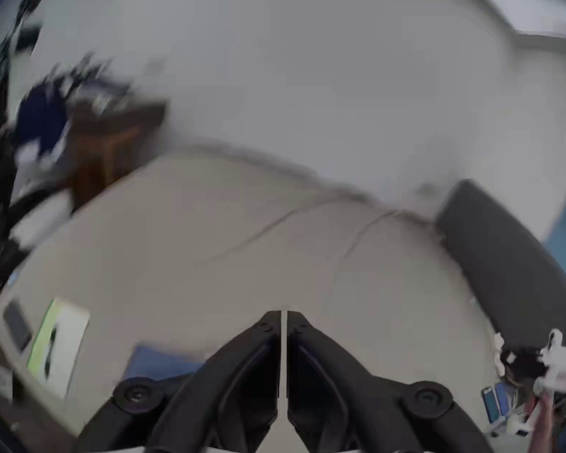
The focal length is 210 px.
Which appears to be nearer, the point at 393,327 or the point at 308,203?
the point at 393,327

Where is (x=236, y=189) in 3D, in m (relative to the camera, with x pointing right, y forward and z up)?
(-0.242, 1.036, 0.188)

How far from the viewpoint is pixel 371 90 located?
1015 mm

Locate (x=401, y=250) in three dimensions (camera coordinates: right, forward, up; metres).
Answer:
(0.689, 1.063, -0.140)

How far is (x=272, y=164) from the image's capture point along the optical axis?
4.400ft

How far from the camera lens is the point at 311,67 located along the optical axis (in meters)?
0.978

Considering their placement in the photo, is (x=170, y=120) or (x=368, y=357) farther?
(x=170, y=120)

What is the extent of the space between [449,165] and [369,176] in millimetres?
693

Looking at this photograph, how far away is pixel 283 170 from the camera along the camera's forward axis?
1.361 m

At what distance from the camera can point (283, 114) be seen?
1.159m

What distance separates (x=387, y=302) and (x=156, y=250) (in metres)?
0.829

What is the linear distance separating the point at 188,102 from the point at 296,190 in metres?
0.954

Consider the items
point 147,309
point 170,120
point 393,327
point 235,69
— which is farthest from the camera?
point 170,120

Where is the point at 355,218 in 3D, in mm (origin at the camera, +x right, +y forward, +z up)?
(442, 1212, 46)

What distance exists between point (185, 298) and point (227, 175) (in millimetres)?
831

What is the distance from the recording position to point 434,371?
1.440ft

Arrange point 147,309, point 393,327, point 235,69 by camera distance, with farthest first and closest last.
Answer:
point 235,69 > point 393,327 > point 147,309

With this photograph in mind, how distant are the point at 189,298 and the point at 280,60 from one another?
4.248 ft

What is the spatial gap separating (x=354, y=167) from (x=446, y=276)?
939mm

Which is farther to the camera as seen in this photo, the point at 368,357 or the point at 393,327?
the point at 393,327

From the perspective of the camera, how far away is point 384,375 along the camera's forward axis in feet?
1.398

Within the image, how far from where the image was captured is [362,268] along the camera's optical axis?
32.14 inches

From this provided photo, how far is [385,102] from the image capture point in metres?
1.044
